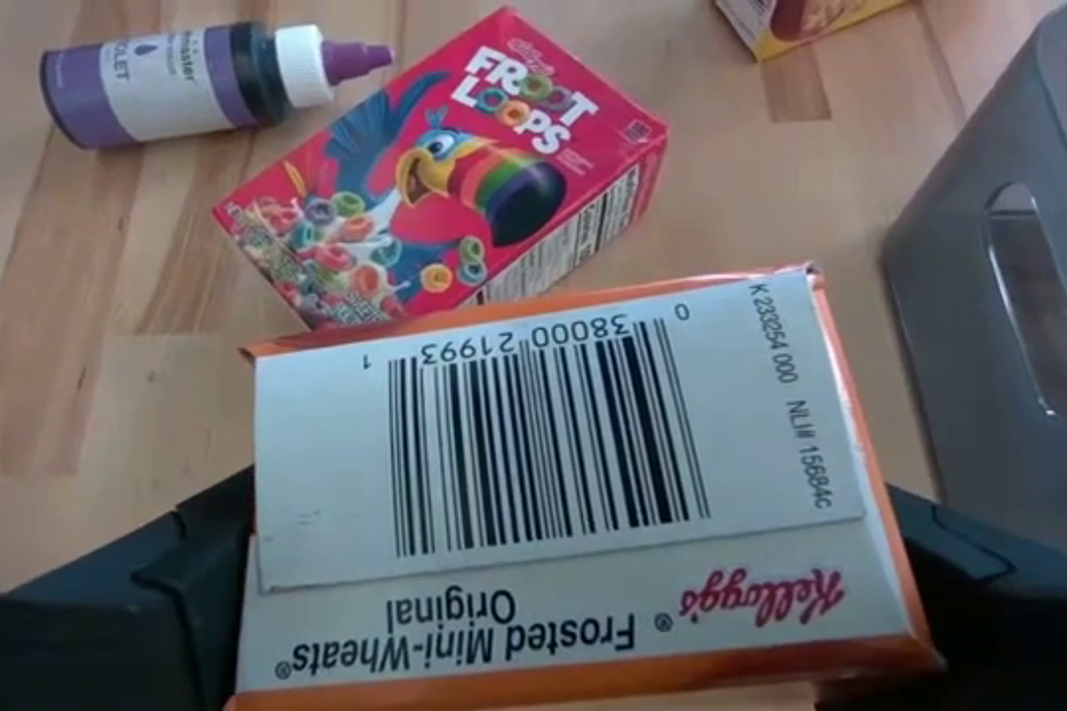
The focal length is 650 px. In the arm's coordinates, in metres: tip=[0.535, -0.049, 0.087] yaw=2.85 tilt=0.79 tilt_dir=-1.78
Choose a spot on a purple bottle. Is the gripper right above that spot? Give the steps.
Purple bottle: at (194, 89)
Where the gripper would land: (547, 462)
Error right in the picture ~ -0.116 m
Error up in the picture ~ 0.145 m
Picture right, in the arm's axes = (cos(yaw), sin(yaw)) = (cos(2.85), sin(2.85)) = (-0.958, 0.287)
Picture up, in the arm's axes = (-sin(yaw), cos(yaw)) = (-0.287, -0.958)
Move = error right * picture right + error up * picture up = -0.116 * (-0.958, 0.287) + 0.145 * (-0.287, -0.958) = (0.070, -0.172) m
Target = tip + move = (0.535, -0.049) + (0.070, -0.172) = (0.605, -0.221) m
Distance to move = sqrt(0.070**2 + (-0.172)**2) = 0.186 m
Lined up (within 0.02 m)? 0.186 >= 0.02, so no
